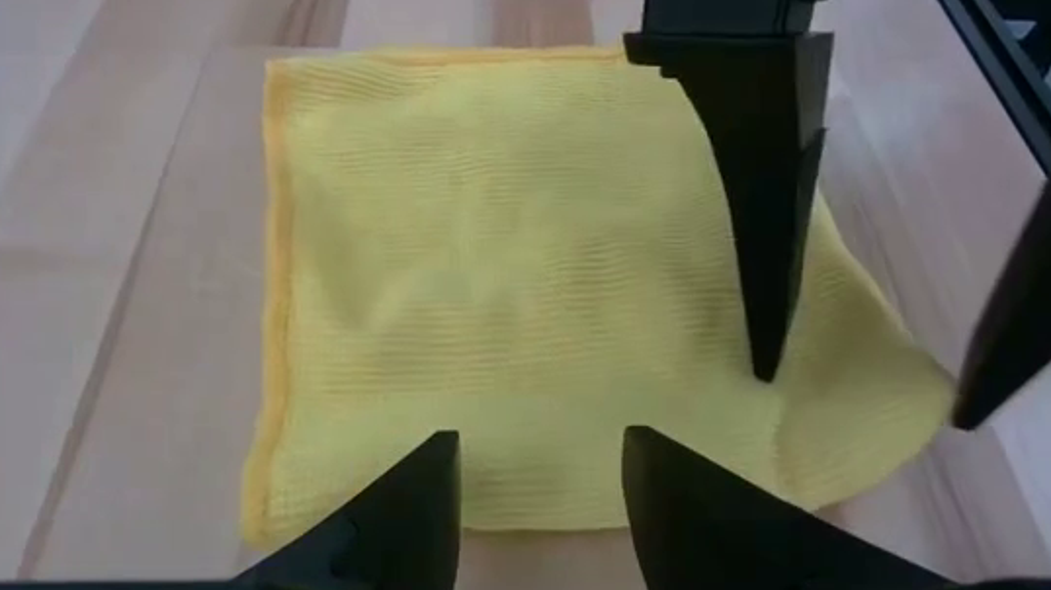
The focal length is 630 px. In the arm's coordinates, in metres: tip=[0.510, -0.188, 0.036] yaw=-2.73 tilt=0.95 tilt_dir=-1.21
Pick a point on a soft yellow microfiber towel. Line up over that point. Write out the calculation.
Soft yellow microfiber towel: at (503, 282)
Going straight down, the gripper lands at: (519, 514)
Offset right in the picture ≈ -0.003 m
Offset up in the picture ≈ 0.058 m
Picture right, in the arm's axes = (cos(yaw), sin(yaw)) = (cos(-2.73), sin(-2.73)) = (-0.916, -0.400)
Picture up, in the arm's axes = (-sin(yaw), cos(yaw)) = (0.400, -0.916)
Move = offset right × picture right + offset up × picture up = -0.003 × (-0.916, -0.400) + 0.058 × (0.400, -0.916) = (0.026, -0.052) m
Goal = tip + move = (0.510, -0.188) + (0.026, -0.052) = (0.536, -0.240) m
Distance to move = √(0.026² + (-0.052)²) = 0.058 m
Lined up before the move (within 0.02 m)? 0.058 ≥ 0.02, so no
